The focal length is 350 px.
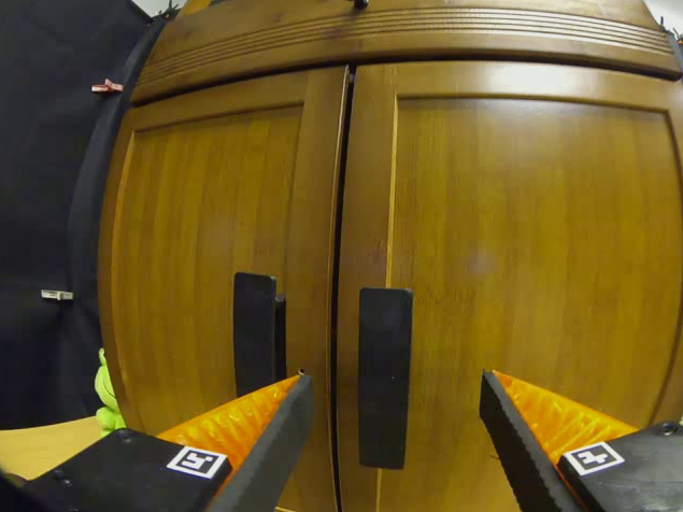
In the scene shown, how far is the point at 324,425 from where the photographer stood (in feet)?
0.753

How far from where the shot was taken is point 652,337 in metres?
0.155

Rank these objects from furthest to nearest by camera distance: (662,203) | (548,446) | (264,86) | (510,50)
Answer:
1. (264,86)
2. (510,50)
3. (662,203)
4. (548,446)

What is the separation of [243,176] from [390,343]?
177 mm

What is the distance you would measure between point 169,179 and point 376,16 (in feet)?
0.810

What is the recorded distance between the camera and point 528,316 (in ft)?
0.620

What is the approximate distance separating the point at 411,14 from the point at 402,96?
100 mm

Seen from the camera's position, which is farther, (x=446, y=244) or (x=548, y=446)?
(x=446, y=244)

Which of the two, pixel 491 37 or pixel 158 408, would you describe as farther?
pixel 158 408

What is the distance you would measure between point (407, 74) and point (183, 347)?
312 mm

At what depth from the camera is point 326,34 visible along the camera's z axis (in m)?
0.240

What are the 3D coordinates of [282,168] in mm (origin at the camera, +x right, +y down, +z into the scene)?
(-45, -72, 246)

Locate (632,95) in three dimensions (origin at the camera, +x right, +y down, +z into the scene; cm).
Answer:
(20.8, -12.9, 15.6)

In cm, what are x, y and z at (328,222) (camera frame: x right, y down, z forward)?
(-0.9, -2.5, 23.0)

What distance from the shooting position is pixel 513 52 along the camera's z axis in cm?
19.0

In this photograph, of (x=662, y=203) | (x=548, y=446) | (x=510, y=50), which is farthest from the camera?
(x=510, y=50)

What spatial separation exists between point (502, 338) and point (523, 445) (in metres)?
0.123

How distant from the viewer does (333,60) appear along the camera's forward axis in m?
0.237

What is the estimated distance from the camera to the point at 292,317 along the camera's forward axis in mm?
237

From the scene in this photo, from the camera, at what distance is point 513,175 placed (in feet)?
0.631

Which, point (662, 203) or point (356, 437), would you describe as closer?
point (662, 203)

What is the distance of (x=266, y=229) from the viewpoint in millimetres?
247

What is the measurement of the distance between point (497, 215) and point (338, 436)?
0.211m
